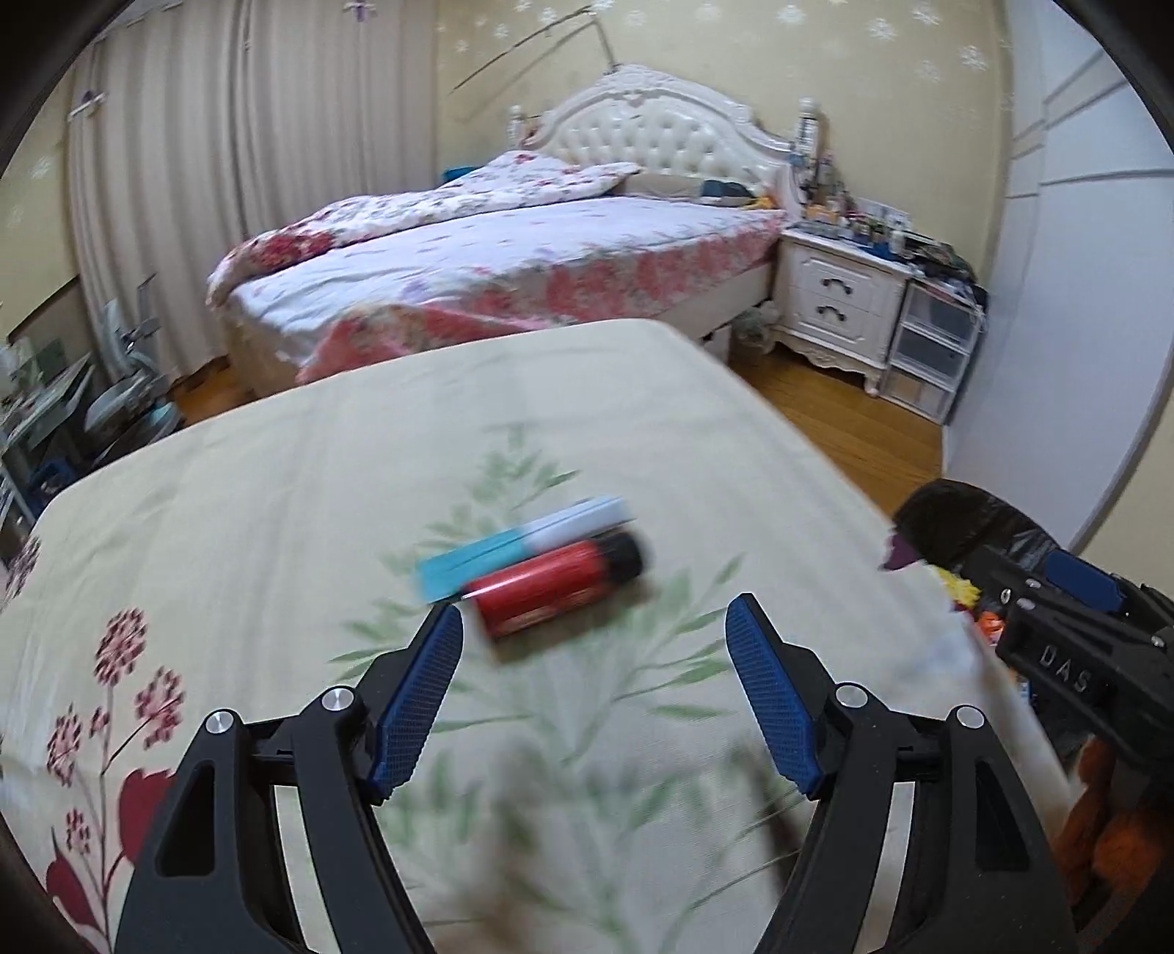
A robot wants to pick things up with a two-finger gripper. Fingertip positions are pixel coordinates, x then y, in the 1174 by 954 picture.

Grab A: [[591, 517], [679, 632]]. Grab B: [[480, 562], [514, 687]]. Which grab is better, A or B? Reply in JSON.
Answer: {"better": "B", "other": "blocked"}

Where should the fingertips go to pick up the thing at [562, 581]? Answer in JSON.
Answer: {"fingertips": [[459, 634], [661, 561]]}

